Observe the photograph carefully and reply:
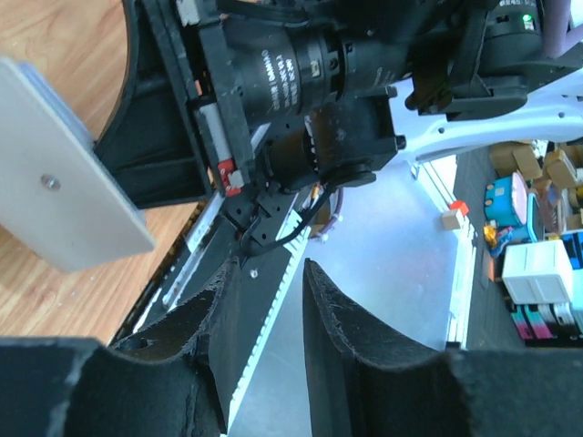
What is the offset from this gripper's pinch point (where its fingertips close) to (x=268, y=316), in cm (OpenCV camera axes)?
(-1.7, 8.2, 25.6)

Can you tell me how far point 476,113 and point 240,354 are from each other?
28.3cm

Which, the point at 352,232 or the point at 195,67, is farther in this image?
the point at 352,232

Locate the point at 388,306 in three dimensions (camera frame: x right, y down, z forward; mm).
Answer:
(141, 129, 582)

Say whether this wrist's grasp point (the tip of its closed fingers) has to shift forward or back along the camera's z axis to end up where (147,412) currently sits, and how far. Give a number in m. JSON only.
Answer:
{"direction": "back", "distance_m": 0.105}

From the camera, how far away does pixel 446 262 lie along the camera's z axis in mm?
760

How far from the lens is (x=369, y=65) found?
20.2cm

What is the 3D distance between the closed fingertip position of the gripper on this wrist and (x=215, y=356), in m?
0.077

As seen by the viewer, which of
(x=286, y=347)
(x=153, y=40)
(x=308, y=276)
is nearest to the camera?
(x=308, y=276)

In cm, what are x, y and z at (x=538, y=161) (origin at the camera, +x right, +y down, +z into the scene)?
(246.5, -56.9, 401.0)

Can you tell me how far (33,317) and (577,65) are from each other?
0.364 m

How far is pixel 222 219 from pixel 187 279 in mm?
71

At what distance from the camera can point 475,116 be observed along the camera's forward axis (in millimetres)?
233

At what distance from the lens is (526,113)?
353 millimetres

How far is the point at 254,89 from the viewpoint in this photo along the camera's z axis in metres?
0.186

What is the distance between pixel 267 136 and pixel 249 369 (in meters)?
0.245

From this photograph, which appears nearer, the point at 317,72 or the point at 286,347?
the point at 317,72

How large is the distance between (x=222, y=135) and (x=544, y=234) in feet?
14.481

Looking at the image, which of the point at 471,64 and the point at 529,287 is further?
the point at 529,287

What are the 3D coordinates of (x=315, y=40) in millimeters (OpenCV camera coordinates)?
(11, -85, 189)

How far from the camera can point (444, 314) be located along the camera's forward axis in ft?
2.349

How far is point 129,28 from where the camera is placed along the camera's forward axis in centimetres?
15.9

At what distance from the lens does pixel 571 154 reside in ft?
14.275

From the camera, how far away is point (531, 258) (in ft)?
11.108

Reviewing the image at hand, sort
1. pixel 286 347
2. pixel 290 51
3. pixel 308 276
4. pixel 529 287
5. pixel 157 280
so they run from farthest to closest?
pixel 529 287 > pixel 286 347 > pixel 157 280 > pixel 290 51 > pixel 308 276

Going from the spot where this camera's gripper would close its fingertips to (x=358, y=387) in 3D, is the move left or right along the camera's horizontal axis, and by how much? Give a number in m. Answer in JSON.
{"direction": "right", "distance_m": 0.016}

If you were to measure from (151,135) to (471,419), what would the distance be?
0.192m
